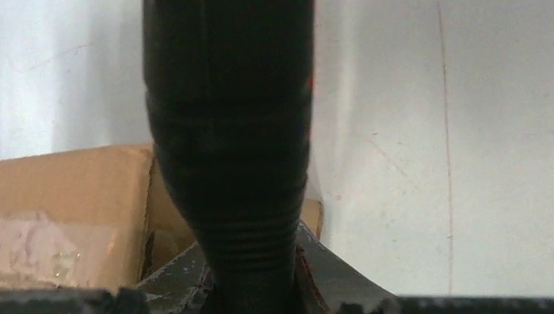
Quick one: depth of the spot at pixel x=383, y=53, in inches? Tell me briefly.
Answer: The spot at pixel x=383, y=53 lies at roughly 8.1in from the camera.
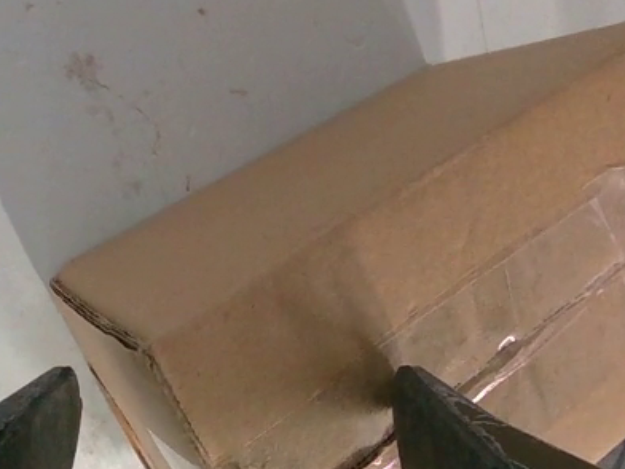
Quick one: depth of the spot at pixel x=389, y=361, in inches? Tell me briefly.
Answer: The spot at pixel x=389, y=361 lies at roughly 5.9in from the camera.
